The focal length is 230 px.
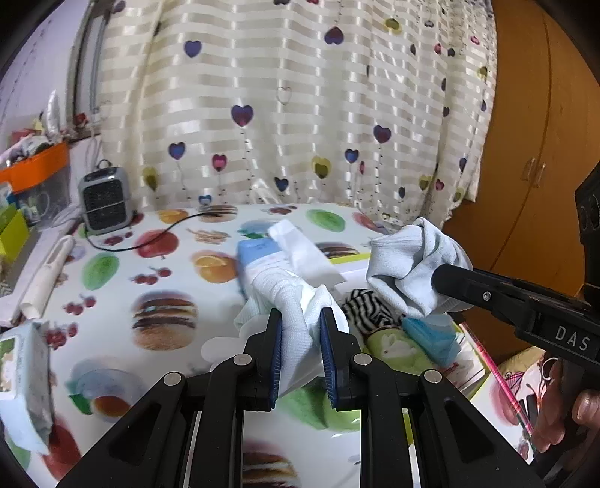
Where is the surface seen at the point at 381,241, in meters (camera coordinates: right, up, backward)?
(0.046, 0.007, -0.124)

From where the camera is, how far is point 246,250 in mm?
293

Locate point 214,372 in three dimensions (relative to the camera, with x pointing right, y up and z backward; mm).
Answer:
(-29, -41, -69)

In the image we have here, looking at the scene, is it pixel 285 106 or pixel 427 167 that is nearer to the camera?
pixel 285 106

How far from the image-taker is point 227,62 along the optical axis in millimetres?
409

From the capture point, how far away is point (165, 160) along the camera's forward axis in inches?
18.93

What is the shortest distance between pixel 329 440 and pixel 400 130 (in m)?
0.852

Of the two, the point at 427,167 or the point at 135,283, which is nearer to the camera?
the point at 135,283

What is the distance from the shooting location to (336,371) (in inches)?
2.86

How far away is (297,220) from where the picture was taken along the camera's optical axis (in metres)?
0.509

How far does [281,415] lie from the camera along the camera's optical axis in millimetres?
188

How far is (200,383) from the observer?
0.067 metres

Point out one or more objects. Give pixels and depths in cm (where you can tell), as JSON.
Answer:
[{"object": "heart-print curtain", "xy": [300, 112], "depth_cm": 54.8}, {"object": "pale grey sock", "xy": [408, 259], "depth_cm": 12.4}, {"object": "tissue pack", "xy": [22, 375]}, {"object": "white sock", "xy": [288, 300], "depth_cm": 10.9}, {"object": "small grey heater", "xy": [105, 198], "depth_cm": 33.0}, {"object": "fruit-print tablecloth", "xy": [150, 270], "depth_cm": 31.6}]

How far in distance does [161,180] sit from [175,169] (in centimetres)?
5.1

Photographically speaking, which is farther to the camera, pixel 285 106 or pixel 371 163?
pixel 371 163

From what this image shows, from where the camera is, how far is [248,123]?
551mm

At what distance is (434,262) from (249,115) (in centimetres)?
60.7

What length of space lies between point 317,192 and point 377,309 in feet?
1.735
